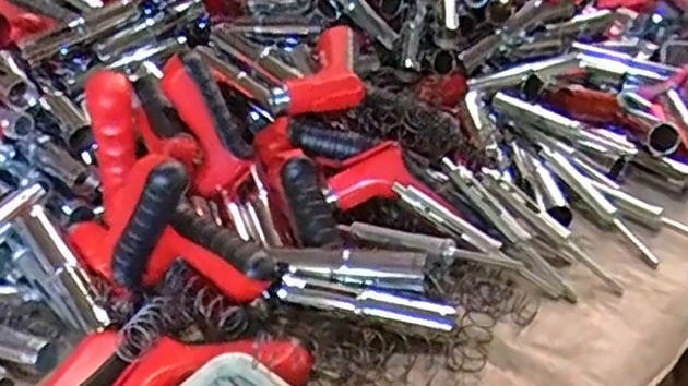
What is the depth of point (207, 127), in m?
0.573
